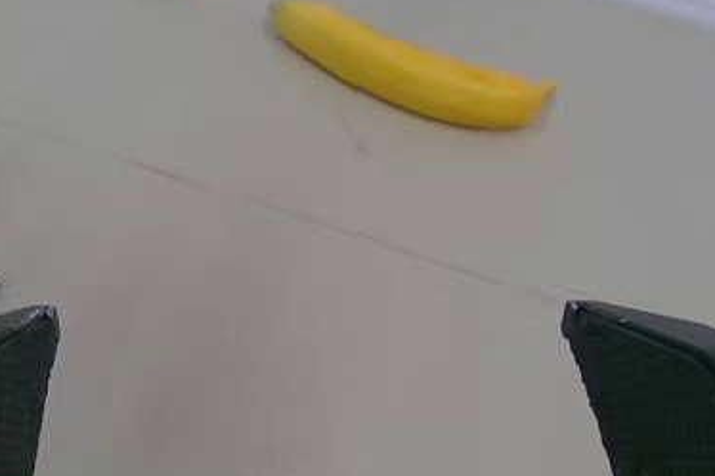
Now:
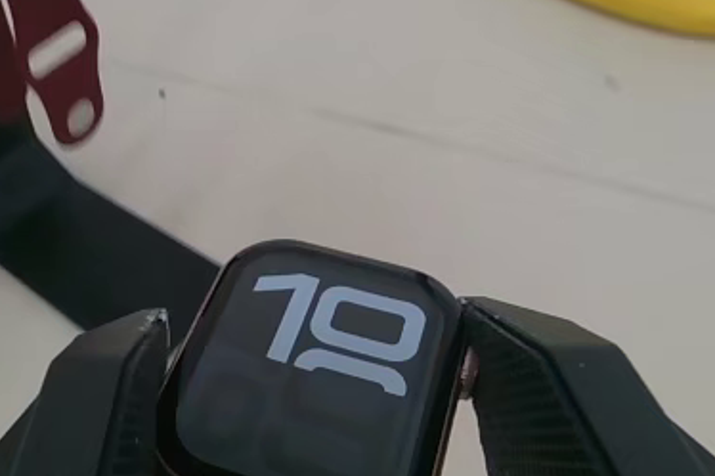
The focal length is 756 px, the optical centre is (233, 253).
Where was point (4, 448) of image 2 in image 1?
on the gripper
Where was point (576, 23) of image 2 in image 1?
[344, 101]
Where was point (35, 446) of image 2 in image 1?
on the gripper
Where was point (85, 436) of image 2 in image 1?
on the gripper
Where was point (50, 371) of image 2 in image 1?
on the gripper
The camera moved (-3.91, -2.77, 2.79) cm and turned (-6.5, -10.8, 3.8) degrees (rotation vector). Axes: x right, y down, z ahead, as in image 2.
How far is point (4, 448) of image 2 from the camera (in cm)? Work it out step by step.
Same point in image 1: it moves with the camera, so can't triangulate
Depth by eye ≈ 6.8 cm
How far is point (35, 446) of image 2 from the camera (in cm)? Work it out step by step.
Same point in image 1: it moves with the camera, so can't triangulate
Depth by eye ≈ 6.7 cm
